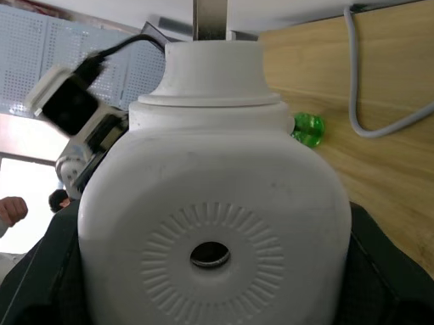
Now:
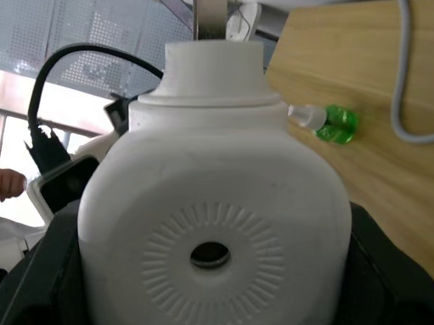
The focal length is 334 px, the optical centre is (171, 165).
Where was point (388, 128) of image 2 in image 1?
[349, 128]
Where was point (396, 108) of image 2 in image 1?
[353, 109]
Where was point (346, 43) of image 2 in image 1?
[308, 58]
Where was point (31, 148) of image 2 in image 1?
moved
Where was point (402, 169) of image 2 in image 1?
[364, 162]
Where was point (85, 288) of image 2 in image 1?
on the gripper
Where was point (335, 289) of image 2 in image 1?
on the gripper
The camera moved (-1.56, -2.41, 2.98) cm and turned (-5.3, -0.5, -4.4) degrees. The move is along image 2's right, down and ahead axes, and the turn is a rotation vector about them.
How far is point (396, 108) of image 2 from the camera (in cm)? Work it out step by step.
In image 1: (353, 109)
Lens distortion: small
Without the rotation = (353, 109) rotated by (5.3, 0.5, 4.4) degrees = (365, 91)
Parallax in x = 365 - 396 = -31 px
Pixels from centre = 365 - 171 = 194 px
Depth = (focal length · move right - pixels from centre · move ahead) / parallax = (334 · (-1.56) - 194 · 2.98) / (-31) = (-521.04 - 578.12) / (-31) = -1099.16 / (-31) = 35.5 cm
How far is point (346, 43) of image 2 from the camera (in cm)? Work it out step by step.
In image 1: (308, 58)
Lens distortion: small
Without the rotation = (308, 58) rotated by (5.3, 0.5, 4.4) degrees = (325, 34)
Parallax in x = 325 - 346 = -21 px
Pixels from centre = 325 - 171 = 154 px
Depth = (focal length · move right - pixels from centre · move ahead) / parallax = (334 · (-1.56) - 154 · 2.98) / (-21) = (-521.04 - 458.92) / (-21) = -979.96 / (-21) = 46.7 cm
